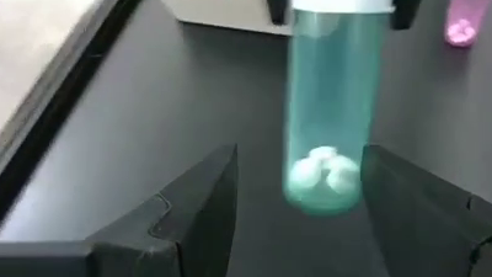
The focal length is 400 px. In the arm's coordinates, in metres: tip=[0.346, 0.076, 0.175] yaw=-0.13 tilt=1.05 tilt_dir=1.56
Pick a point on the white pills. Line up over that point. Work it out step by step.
White pills: at (335, 174)
Going straight down, the gripper lands at: (302, 160)
Gap right in the image ≈ 0.008 m
Gap up in the image ≈ -0.003 m
Image right, in the arm's axes = (cos(yaw), sin(yaw)) = (cos(-0.13), sin(-0.13)) = (0.992, -0.130)
Image up, in the arm's axes = (-sin(yaw), cos(yaw)) = (0.130, 0.992)
Move = gap right × image right + gap up × image up = 0.008 × (0.992, -0.130) + (-0.003) × (0.130, 0.992) = (0.008, -0.004) m
New position = tip + move = (0.346, 0.076) + (0.008, -0.004) = (0.354, 0.072) m
Length of the move = √(0.008² + (-0.004)²) = 0.009 m
Already lined up (within 0.02 m)? 0.009 < 0.02, so yes
